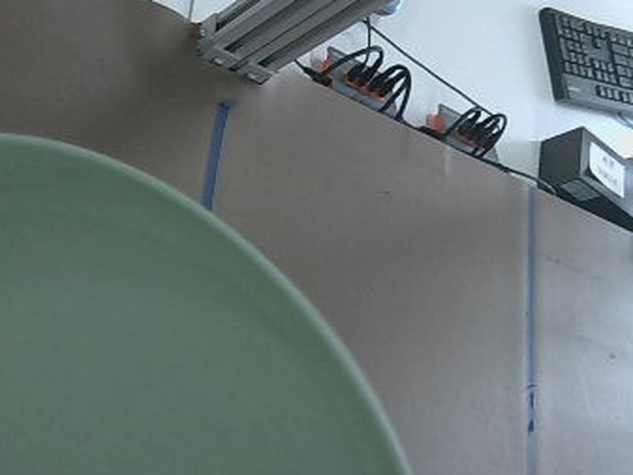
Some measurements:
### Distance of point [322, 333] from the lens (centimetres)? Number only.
20.4

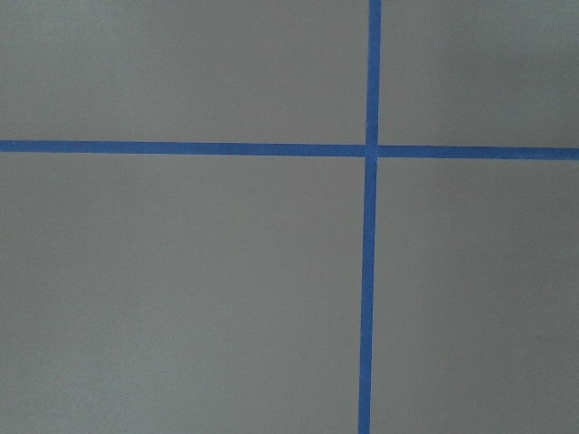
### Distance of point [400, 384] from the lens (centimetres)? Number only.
35.1

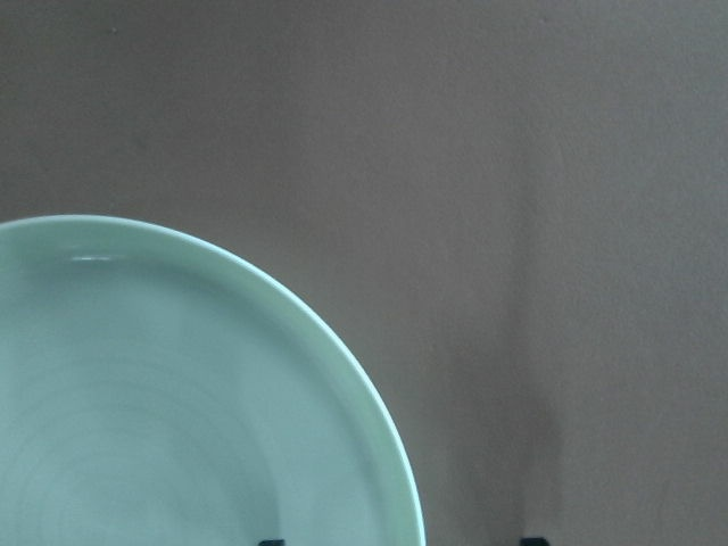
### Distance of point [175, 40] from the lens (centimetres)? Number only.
16.0

